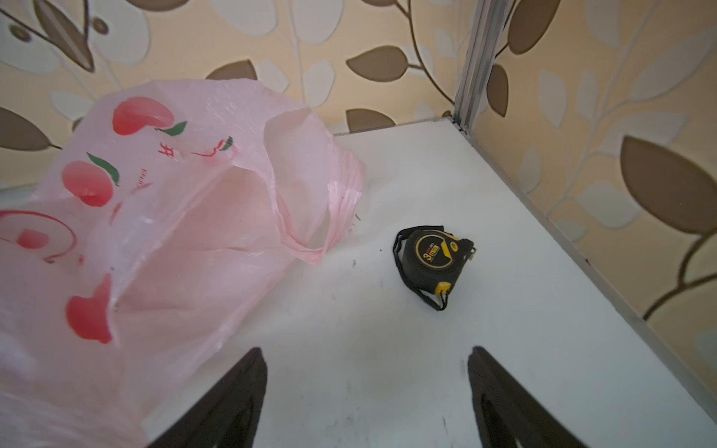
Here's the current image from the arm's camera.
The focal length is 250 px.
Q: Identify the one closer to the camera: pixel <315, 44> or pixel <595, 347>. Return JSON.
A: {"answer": "pixel <595, 347>"}
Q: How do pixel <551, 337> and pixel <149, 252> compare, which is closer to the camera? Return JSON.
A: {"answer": "pixel <149, 252>"}
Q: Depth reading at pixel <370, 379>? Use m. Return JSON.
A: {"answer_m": 0.214}
